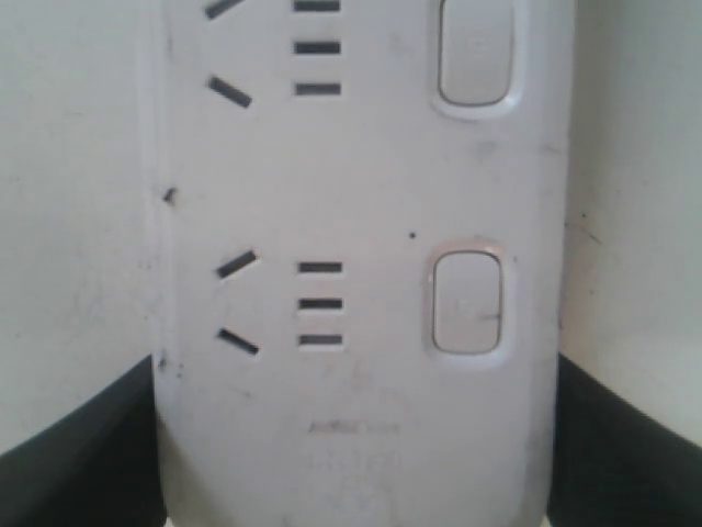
the point at 207,109 depth from viewpoint: 7.6 cm
the point at 616,19 to the point at 191,316 depth separation: 2.8 cm
power strip (x, y): 362,198
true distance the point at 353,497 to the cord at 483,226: not in this picture
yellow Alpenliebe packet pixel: not visible
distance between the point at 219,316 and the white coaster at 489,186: not in frame
